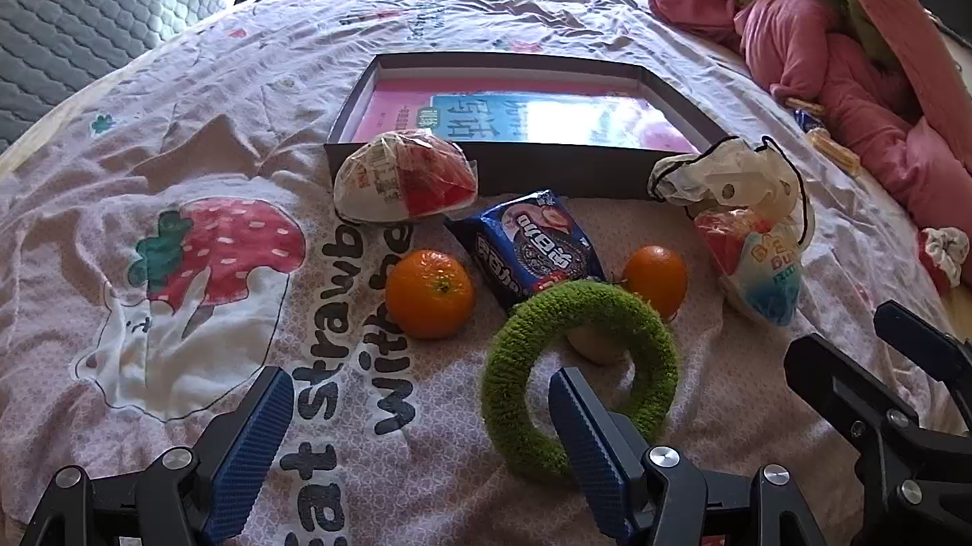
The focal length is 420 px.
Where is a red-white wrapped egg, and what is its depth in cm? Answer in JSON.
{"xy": [405, 186], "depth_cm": 20.0}
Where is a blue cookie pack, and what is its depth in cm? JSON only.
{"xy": [534, 249], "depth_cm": 19.3}
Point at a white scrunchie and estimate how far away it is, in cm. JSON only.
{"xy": [730, 178], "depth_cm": 17.2}
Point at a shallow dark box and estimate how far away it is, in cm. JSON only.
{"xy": [567, 174], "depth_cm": 24.6}
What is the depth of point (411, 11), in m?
0.644
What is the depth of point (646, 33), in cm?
62.7
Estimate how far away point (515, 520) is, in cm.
12.1
